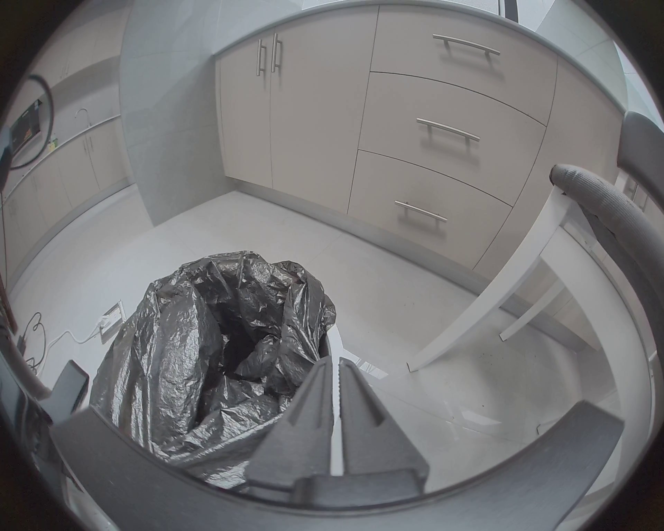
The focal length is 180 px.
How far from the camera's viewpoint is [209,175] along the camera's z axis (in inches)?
31.16

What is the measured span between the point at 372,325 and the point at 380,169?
434 mm

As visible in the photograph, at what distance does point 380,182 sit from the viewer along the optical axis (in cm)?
49.2

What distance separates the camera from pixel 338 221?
74.0 centimetres

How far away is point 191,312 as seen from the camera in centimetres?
13.5

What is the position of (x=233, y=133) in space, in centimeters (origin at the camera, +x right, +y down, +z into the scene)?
(-46.7, -62.4, 66.5)

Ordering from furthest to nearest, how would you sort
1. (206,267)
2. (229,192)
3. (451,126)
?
1. (229,192)
2. (451,126)
3. (206,267)

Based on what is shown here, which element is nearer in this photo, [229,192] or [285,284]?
[285,284]

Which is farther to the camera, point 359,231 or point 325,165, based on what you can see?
point 359,231

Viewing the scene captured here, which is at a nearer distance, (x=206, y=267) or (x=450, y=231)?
(x=206, y=267)

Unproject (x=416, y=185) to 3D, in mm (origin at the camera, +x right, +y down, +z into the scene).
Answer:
(233, -220, 441)

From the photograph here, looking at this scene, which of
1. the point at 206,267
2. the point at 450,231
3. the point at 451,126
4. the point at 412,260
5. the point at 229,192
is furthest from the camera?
the point at 229,192

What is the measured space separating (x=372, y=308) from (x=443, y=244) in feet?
0.96

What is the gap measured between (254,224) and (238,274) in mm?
604

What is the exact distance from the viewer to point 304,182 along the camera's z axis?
63.5 cm

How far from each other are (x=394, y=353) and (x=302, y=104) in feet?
2.53

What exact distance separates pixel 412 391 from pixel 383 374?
7.8cm

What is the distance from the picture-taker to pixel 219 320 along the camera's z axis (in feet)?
0.65

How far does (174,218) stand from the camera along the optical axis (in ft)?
2.35

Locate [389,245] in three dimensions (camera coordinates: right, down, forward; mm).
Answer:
(221, -78, 673)

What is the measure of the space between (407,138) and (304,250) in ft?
1.54

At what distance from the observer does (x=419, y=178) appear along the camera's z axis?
42.7cm

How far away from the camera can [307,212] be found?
2.629ft
